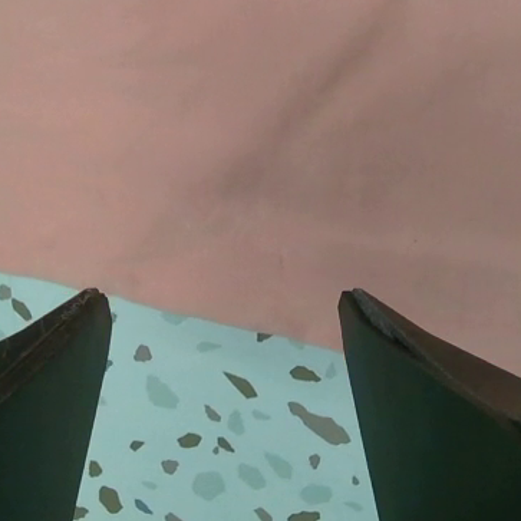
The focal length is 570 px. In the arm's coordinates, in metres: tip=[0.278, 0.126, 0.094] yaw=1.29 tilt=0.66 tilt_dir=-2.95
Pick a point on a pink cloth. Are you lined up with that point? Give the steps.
Pink cloth: pixel (237, 101)
Where the gripper would land if lowered straight down: (295, 218)
Error right in the picture ~ -0.023 m
Error up in the picture ~ 0.044 m
Picture right, in the arm's axes = (cos(yaw), sin(yaw)) = (cos(1.29), sin(1.29)) = (0.277, 0.961)
Picture up, in the arm's axes = (-sin(yaw), cos(yaw)) = (-0.961, 0.277)
Move = error right * picture right + error up * picture up = -0.023 * (0.277, 0.961) + 0.044 * (-0.961, 0.277) = (-0.049, -0.010) m
Target = tip + move = (0.278, 0.126) + (-0.049, -0.010) = (0.229, 0.116) m
Distance to move = sqrt((-0.049)**2 + (-0.010)**2) = 0.050 m
Lined up (within 0.02 m)? 0.050 >= 0.02, so no
